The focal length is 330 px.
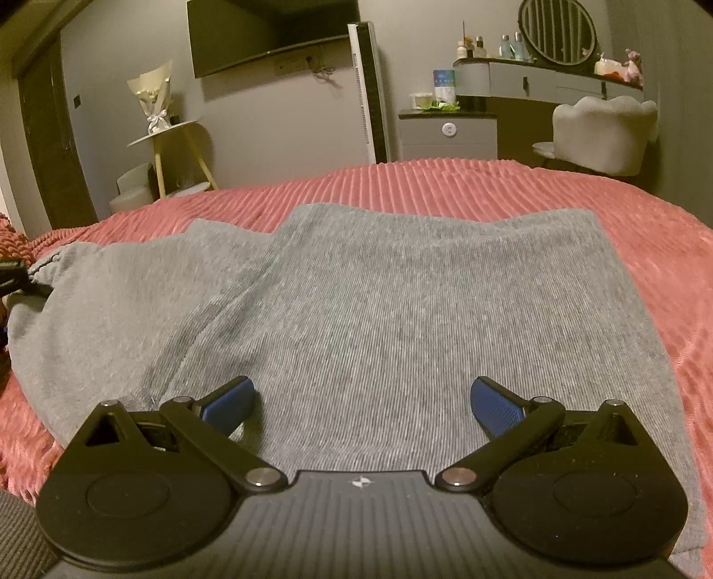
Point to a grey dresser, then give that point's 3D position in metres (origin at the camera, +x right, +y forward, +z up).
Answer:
(450, 133), at (0.352, 1.182, 0.680)

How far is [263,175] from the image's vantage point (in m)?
1.932

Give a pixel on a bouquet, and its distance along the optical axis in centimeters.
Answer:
(156, 116), 146.6 centimeters

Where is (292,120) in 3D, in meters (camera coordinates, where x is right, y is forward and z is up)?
(-0.409, 1.701, 1.064)

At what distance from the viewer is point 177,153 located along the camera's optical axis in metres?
1.834

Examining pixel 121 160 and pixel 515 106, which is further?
pixel 121 160

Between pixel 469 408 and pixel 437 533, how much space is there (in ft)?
0.332

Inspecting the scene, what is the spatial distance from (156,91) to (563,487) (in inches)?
88.52

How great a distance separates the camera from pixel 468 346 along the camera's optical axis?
6.28 inches

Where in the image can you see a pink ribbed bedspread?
(645,232)

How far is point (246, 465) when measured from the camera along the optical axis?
0.060 m

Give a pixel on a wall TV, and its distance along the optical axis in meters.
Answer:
[272,35], 1.318 meters

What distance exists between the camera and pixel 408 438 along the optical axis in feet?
0.430

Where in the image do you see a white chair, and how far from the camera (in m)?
[601, 133], 0.803 m

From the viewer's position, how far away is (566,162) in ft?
3.504

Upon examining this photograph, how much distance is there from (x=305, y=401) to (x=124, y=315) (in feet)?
0.624

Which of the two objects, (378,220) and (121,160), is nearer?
(378,220)

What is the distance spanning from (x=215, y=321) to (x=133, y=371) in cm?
7.3

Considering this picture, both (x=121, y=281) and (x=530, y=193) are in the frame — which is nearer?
(x=121, y=281)

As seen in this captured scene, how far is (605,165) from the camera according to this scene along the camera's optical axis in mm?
876

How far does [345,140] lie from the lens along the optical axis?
172.1cm

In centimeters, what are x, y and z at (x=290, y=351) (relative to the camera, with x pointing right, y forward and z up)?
(-3.7, 16.9, -2.5)
